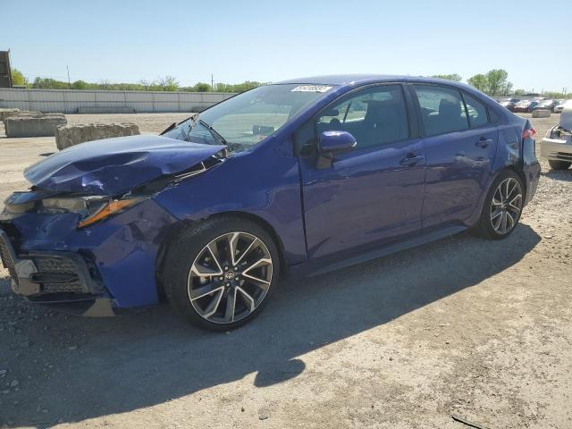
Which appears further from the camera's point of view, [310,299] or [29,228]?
[310,299]

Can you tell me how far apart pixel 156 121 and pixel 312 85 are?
81.1 ft

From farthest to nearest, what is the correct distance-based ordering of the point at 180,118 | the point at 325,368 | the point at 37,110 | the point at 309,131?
the point at 37,110 → the point at 180,118 → the point at 309,131 → the point at 325,368

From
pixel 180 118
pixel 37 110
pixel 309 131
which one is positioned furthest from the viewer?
pixel 37 110

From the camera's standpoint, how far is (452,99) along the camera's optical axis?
14.7 ft

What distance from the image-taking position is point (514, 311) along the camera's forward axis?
3.51 m

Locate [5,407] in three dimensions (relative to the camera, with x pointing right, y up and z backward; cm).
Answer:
(-146, -101, -244)

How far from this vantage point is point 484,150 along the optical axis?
4492 mm

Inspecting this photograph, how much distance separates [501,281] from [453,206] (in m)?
0.78

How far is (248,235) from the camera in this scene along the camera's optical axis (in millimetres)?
3143

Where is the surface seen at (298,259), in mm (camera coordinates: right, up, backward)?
(89, -331, -3430)

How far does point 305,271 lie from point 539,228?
11.3 feet

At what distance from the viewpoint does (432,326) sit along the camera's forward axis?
3.29 metres

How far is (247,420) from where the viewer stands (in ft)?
7.75

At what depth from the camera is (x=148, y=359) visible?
2.90m

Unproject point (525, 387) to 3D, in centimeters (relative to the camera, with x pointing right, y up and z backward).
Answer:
(135, -97, -262)

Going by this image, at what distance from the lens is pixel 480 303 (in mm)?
3633

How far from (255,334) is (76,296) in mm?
1162

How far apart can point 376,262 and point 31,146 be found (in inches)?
482

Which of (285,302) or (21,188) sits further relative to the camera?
(21,188)

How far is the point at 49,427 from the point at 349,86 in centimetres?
305

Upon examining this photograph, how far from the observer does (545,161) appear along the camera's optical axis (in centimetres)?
1057

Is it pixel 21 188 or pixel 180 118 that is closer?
pixel 21 188
